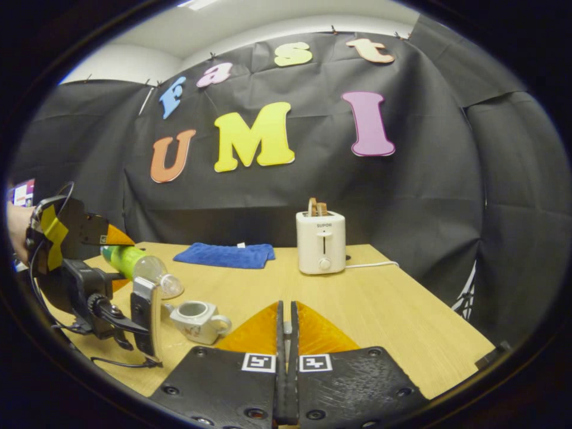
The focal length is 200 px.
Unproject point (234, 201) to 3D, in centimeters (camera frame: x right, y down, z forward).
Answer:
(-20.9, -6.3, 78.1)

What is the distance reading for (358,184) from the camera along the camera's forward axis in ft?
2.139

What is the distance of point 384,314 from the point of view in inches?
9.99

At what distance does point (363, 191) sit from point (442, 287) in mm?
549

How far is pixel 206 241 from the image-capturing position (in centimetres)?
84.9

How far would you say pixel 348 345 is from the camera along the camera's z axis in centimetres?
7.3

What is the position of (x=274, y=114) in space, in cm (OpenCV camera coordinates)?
(-4.7, -47.8, 71.8)

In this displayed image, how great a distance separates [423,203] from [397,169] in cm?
16.7

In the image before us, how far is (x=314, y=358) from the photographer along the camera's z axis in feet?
0.198

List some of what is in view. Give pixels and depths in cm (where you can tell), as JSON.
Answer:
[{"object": "blue cloth", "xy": [224, 255], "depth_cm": 64.0}, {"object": "toaster", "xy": [321, 241], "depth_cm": 46.3}, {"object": "bottle", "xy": [142, 265]}, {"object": "lidless teapot", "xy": [199, 320], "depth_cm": 18.9}]

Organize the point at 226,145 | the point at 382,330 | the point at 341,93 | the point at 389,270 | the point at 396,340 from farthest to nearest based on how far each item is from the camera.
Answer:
the point at 226,145 → the point at 341,93 → the point at 389,270 → the point at 382,330 → the point at 396,340

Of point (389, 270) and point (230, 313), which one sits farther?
point (389, 270)

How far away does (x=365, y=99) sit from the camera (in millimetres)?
560

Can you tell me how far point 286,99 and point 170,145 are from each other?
2.225 feet

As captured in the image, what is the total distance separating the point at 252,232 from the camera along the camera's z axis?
0.787 metres

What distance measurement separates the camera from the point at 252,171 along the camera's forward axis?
0.760 meters

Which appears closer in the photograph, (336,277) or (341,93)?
(336,277)

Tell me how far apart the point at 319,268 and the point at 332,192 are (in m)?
0.331
